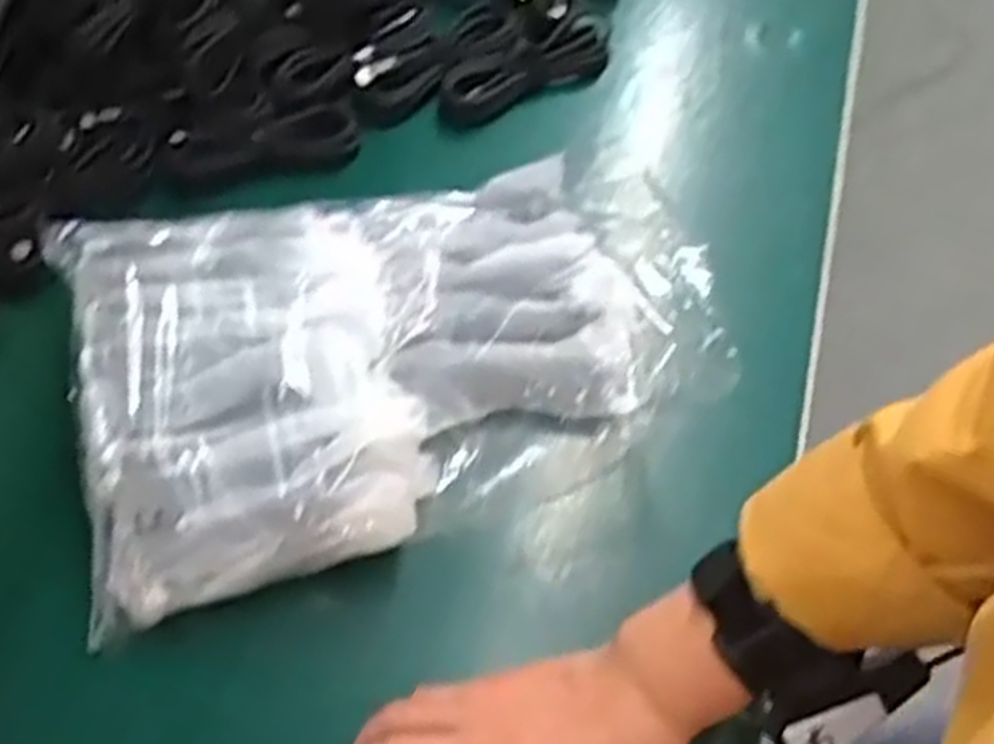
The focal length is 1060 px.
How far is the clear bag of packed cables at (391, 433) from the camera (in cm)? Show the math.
Edges: (80, 446), (736, 352)
True size ≈ 33.7 cm
Apparent size = sqrt((736 - 80)^2 + (446 - 352)^2) = 663 px
Distance from the camera = focal length * true size / apparent size = 1060 * 33.7 / 663 = 53.9 cm
